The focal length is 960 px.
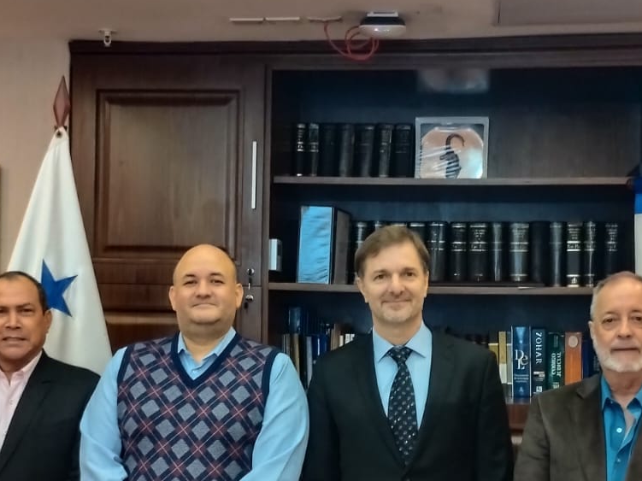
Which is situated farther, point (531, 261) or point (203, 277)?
point (531, 261)

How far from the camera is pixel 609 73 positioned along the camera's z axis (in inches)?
135

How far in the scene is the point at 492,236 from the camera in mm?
3438

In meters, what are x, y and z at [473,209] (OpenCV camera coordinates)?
(0.58, -0.11, 3.67)

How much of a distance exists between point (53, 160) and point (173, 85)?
50cm

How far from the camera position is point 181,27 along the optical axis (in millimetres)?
3259

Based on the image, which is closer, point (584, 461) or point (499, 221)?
point (584, 461)

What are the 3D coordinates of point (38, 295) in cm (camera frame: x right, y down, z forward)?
(-74, 14, 249)

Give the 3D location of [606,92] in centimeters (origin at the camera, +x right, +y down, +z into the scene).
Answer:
(107, -55, 364)

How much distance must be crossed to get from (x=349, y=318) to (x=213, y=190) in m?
0.75

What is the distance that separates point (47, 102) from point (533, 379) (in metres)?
2.01

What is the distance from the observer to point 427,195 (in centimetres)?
366

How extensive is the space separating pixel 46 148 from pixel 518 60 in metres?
1.70

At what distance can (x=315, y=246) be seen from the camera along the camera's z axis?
11.2ft

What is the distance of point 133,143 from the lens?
343 cm

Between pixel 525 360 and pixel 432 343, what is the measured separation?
1.27m

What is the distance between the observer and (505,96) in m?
3.68

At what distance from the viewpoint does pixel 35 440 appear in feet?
7.70

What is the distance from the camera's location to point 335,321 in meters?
3.68

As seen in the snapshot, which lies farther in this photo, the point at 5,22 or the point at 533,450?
the point at 5,22

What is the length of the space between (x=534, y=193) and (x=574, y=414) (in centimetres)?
165
